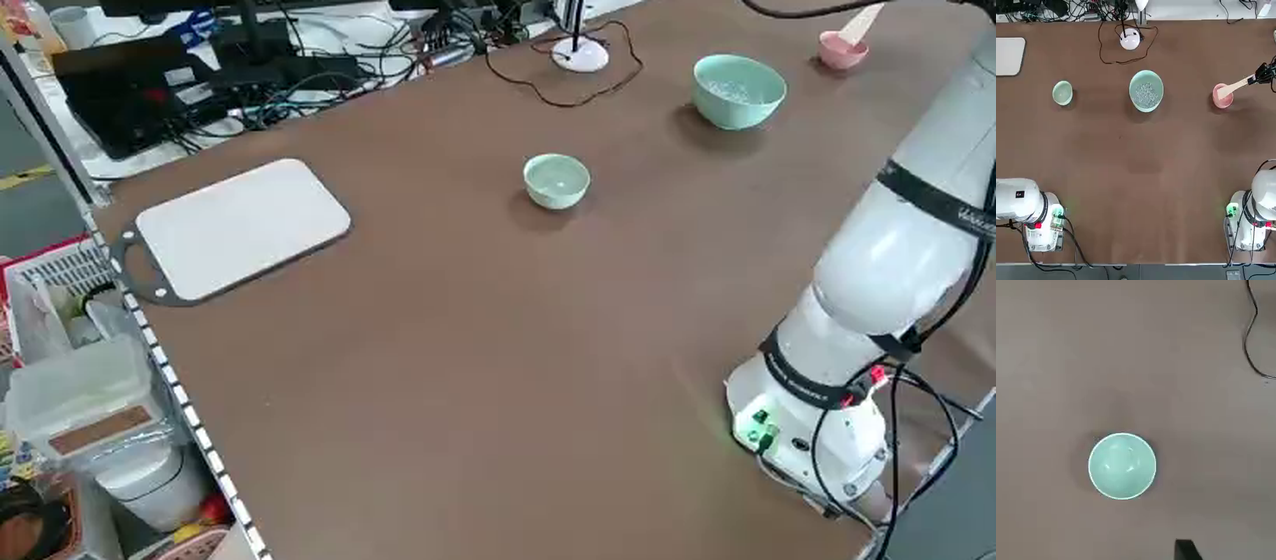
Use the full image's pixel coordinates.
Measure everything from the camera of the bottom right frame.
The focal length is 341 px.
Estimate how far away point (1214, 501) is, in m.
0.66
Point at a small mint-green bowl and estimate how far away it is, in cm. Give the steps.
Position in the image: (1121, 465)
Endpoints: (1088, 465), (1156, 465)
Span in the image = 1156 - 1088 = 68 px
Actual span ~ 12.4 cm
Distance from the camera = focal length * actual span / span in the image = 341 * 12.4 / 68 = 62.2 cm
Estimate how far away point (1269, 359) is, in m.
0.63
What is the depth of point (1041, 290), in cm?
62.0
